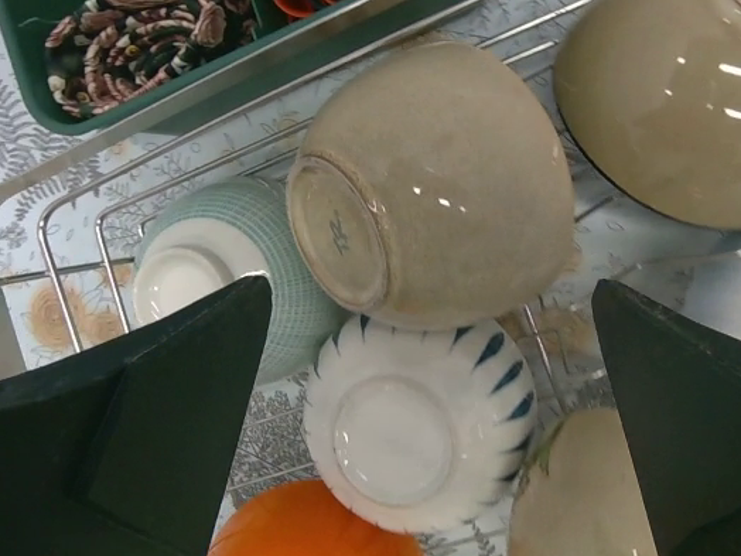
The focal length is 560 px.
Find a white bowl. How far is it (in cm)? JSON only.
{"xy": [420, 419], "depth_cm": 22.7}
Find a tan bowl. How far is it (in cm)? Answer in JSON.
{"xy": [716, 72], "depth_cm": 16.6}
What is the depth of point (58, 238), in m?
0.356
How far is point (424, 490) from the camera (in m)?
0.227
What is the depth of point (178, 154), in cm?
33.7
